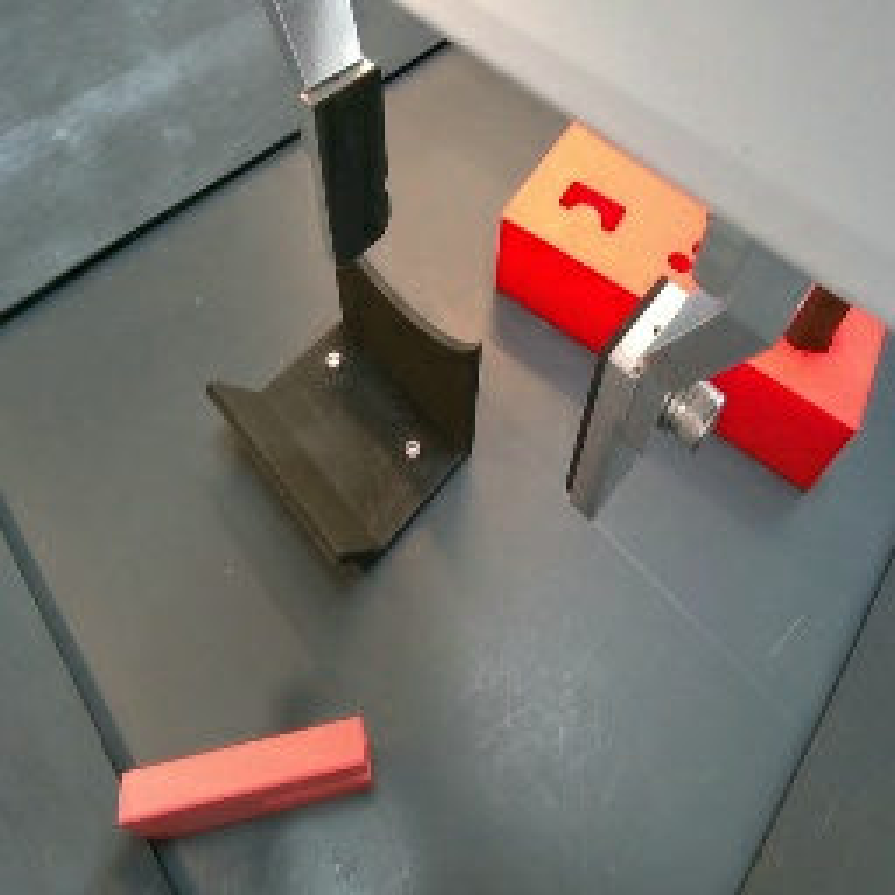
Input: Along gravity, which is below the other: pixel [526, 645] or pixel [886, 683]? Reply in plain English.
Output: It's pixel [526, 645].
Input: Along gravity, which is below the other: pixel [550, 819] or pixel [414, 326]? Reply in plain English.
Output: Pixel [550, 819] is lower.
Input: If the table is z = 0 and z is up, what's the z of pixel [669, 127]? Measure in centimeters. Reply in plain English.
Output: It's 24.4 centimetres up.
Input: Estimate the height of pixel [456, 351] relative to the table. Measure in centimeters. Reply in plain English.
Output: It's 6.5 centimetres up.
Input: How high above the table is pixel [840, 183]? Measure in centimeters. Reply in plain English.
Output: It's 24.7 centimetres up.
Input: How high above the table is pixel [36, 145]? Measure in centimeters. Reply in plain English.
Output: Its height is 5.3 centimetres.
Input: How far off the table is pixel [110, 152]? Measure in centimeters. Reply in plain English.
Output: It's 3.9 centimetres up.
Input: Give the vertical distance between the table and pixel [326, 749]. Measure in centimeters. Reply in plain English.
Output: It's 4.0 centimetres up.
